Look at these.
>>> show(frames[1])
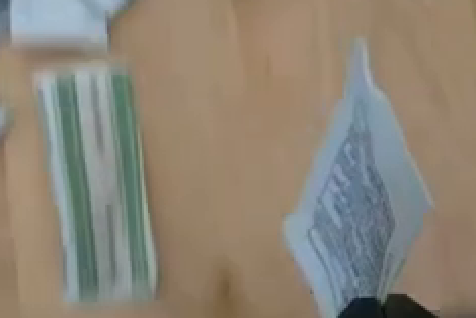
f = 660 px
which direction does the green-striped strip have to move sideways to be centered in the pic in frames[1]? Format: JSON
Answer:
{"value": "right"}
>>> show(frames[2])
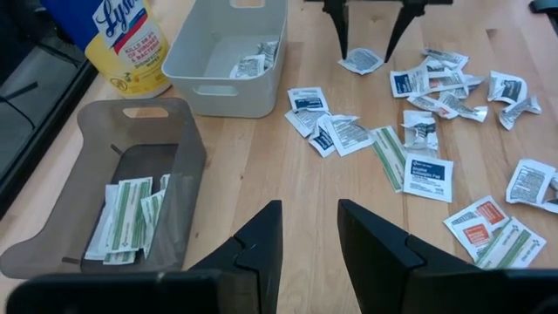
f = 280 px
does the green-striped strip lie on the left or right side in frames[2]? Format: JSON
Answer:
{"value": "right"}
